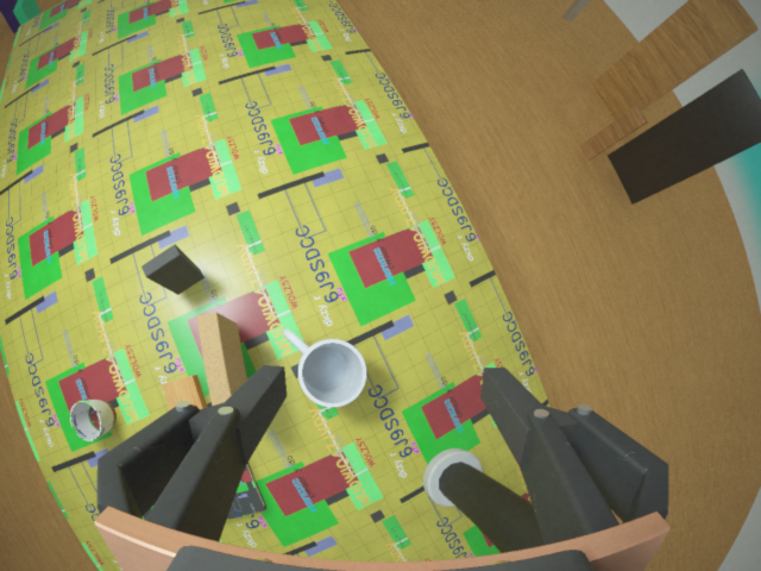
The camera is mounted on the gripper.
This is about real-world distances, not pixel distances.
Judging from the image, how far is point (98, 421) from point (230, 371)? 26.4 cm.
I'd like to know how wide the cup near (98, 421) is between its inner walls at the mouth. 4.8 cm.
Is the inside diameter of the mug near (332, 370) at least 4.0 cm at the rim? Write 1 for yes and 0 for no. 1
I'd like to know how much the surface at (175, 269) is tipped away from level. 90 degrees.
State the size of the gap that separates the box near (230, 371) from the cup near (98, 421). 17.5 cm.
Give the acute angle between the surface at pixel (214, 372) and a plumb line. 90 degrees.
